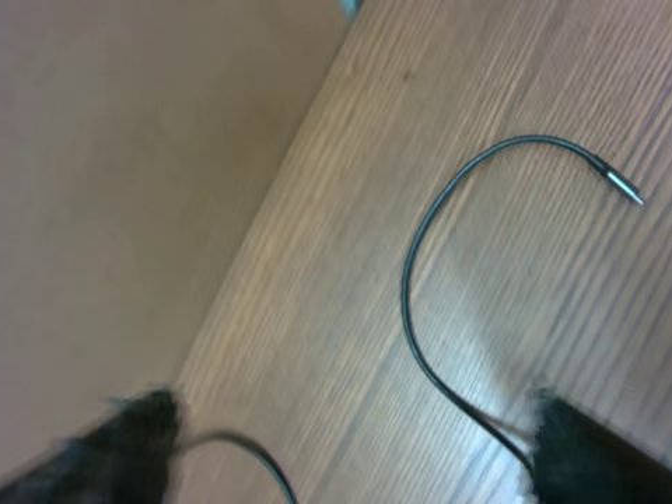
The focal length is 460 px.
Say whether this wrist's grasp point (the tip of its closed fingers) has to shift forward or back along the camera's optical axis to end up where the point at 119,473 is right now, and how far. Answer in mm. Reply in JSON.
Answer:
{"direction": "back", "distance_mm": 24}

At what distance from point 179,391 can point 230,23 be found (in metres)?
0.309

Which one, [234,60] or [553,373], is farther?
[234,60]

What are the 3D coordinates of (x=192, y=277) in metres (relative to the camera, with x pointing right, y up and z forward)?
(-0.120, -0.022, 0.391)

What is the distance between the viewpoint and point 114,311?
349mm

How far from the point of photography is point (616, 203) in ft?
0.913

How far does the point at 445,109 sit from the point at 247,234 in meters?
0.201

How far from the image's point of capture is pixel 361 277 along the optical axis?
0.353 meters

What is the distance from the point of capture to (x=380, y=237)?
0.352m

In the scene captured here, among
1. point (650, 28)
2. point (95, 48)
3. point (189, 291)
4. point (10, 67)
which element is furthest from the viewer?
point (189, 291)

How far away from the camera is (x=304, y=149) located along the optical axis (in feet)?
1.313

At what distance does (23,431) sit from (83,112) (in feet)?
0.759

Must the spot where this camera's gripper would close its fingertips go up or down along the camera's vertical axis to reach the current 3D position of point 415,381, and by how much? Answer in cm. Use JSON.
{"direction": "down", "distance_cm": 5.7}

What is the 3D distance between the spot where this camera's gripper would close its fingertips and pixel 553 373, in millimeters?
231

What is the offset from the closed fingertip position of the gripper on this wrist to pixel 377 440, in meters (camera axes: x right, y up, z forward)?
(0.025, -0.101, 0.230)

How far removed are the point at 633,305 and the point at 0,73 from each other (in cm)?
37.2

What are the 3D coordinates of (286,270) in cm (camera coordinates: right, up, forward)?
(-4.1, -1.6, 38.7)

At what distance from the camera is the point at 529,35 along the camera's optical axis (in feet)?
1.062

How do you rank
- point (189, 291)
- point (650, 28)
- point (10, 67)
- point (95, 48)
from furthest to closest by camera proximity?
point (189, 291) > point (650, 28) > point (95, 48) > point (10, 67)

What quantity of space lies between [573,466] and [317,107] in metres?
0.371

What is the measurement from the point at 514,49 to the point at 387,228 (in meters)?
0.163

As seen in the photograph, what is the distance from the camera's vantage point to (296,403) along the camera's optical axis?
36.0cm

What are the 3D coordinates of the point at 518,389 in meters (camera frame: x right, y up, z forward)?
(0.118, -0.089, 0.287)

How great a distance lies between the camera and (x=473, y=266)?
1.030 feet

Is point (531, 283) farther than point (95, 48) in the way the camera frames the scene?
Yes

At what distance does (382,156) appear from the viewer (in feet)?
1.191
